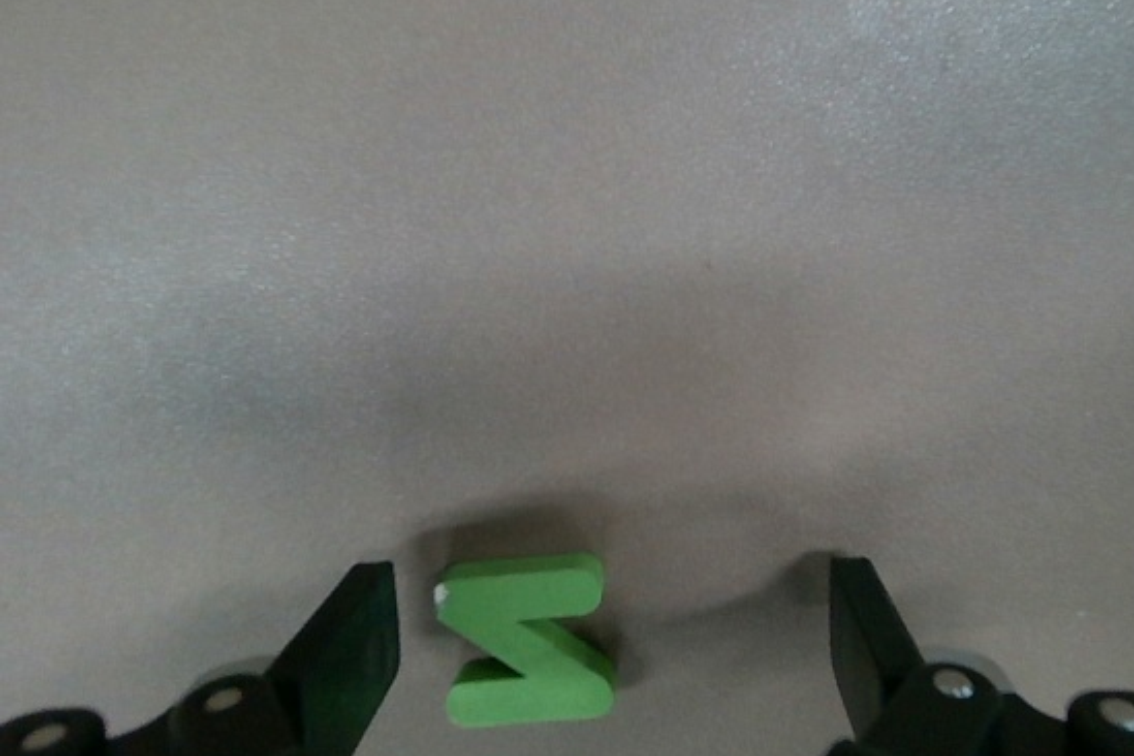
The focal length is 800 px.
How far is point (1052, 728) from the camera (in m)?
0.104
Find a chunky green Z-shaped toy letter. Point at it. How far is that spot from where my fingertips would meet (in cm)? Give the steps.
Where the fingertips would meet: pixel (613, 579), depth ≈ 16.4 cm
Chunky green Z-shaped toy letter: pixel (527, 637), depth ≈ 14.8 cm
Forward = object depth - fingertip depth = 14.8 - 16.4 = -1.6 cm
Right of the fingertips ≈ -1.5 cm
Down from the fingertips ≈ 0.5 cm
Straight-line distance = sqrt(forward^2 + right^2 + down^2) = sqrt((-1.6)^2 + (-1.5)^2 + 0.5^2) = 2.2 cm
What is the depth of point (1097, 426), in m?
0.147
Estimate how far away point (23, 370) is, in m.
0.154
